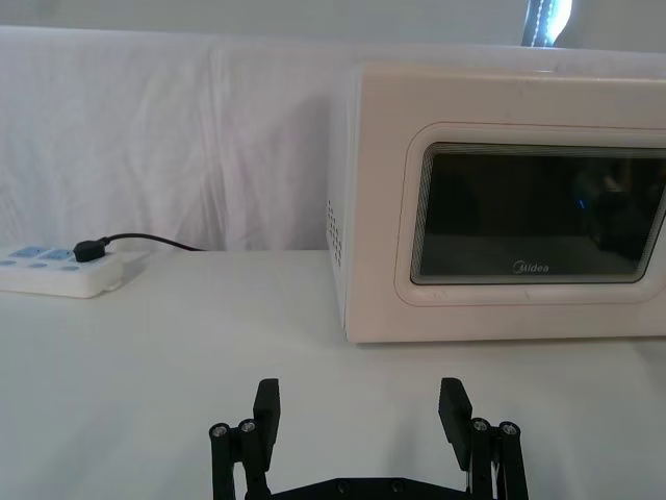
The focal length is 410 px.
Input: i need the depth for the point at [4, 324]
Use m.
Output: Approximately 0.423m.
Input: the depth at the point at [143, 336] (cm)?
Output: It's roughly 40.9cm from the lens.
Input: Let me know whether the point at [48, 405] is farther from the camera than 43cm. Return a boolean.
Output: False
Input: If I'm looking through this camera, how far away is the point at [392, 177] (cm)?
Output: About 32.6cm from the camera.
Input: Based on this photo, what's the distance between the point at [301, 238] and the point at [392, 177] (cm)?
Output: Around 38.3cm.
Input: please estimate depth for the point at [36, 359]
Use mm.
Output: The depth is 371mm.
